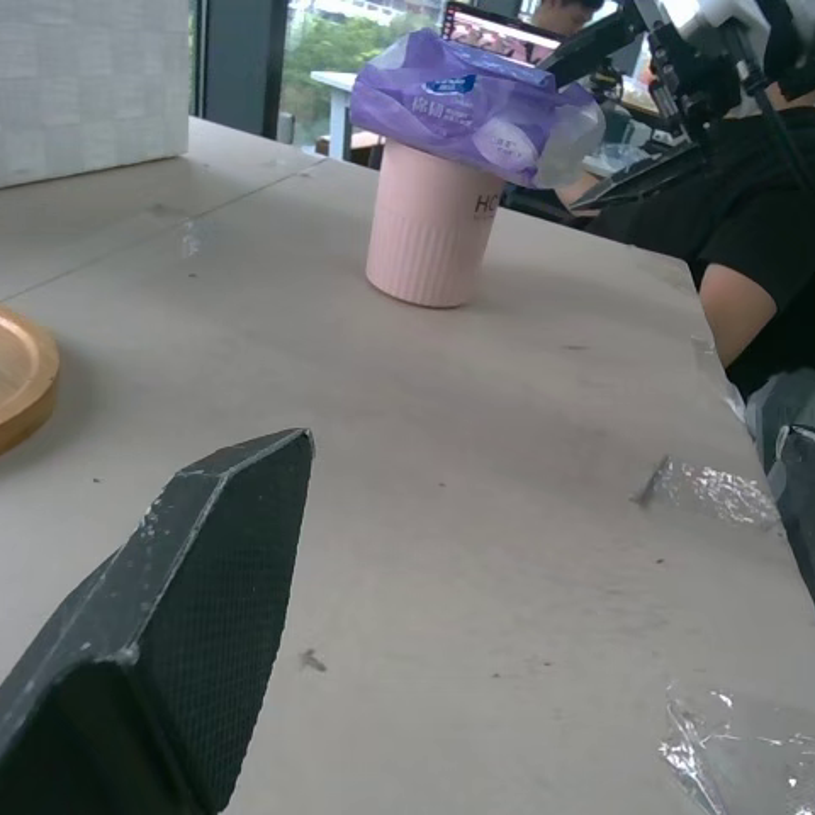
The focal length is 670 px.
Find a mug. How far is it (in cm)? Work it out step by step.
Pixel: (432, 230)
Edges: (406, 300), (446, 160)
Size in pixels = √((446 - 406)² + (300 - 160)²) = 146 px
True size ≈ 9.2 cm
Distance from the camera = focal length × true size / size in pixels = 670 × 9.2 / 146 = 42.2 cm
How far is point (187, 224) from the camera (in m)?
0.461
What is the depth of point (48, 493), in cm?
22.8
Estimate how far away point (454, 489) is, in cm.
28.5
